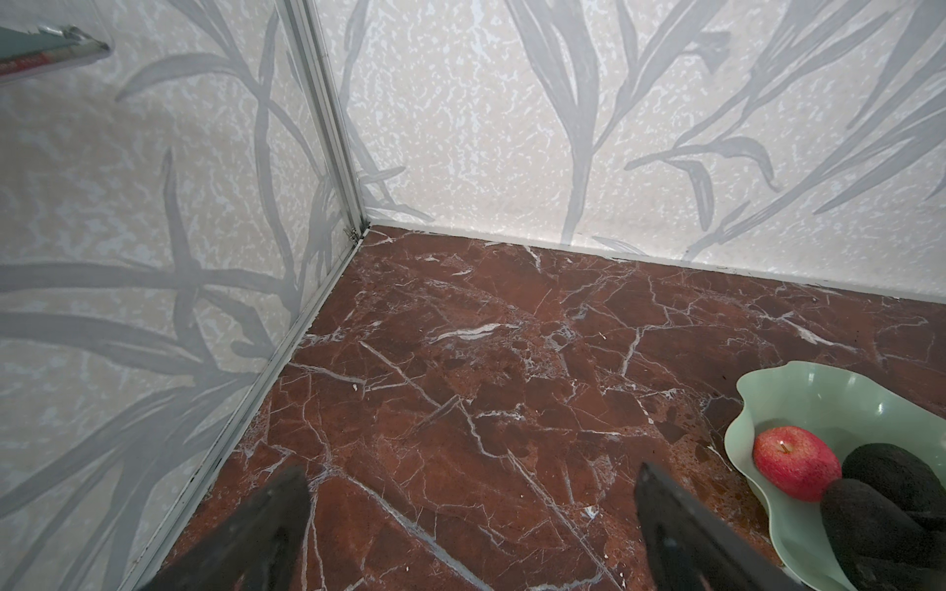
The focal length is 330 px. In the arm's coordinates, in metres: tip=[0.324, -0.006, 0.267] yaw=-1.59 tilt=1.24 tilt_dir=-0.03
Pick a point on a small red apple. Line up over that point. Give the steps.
Small red apple: pixel (799, 464)
Spot straight below the gripper: (465, 589)
Error right in the image ≈ 0.302 m
Error up in the image ≈ 0.073 m
Image right, in the arm's axes = (cos(yaw), sin(yaw)) = (cos(-1.59), sin(-1.59)) = (-0.019, -1.000)
Image up, in the arm's axes = (-sin(yaw), cos(yaw)) = (1.000, -0.019)
Move = error right · image right + error up · image up = 0.302 · (-0.019, -1.000) + 0.073 · (1.000, -0.019) = (0.067, -0.303) m
Target = tip + move = (0.324, -0.006) + (0.067, -0.303) = (0.391, -0.309) m
Distance to move = √(0.067² + (-0.303)²) = 0.310 m
Already lined up (within 0.02 m)? 0.310 ≥ 0.02, so no
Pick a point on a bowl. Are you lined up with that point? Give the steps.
Bowl: pixel (823, 399)
Spot straight below the gripper: (465, 589)
Error right in the image ≈ 0.373 m
Error up in the image ≈ 0.134 m
Image right, in the arm's axes = (cos(yaw), sin(yaw)) = (cos(-1.59), sin(-1.59)) = (-0.019, -1.000)
Image up, in the arm's axes = (-sin(yaw), cos(yaw)) = (1.000, -0.019)
Move = error right · image right + error up · image up = 0.373 · (-0.019, -1.000) + 0.134 · (1.000, -0.019) = (0.127, -0.376) m
Target = tip + move = (0.324, -0.006) + (0.127, -0.376) = (0.451, -0.382) m
Distance to move = √(0.127² + (-0.376)²) = 0.397 m
Lined up (within 0.02 m)? 0.397 ≥ 0.02, so no
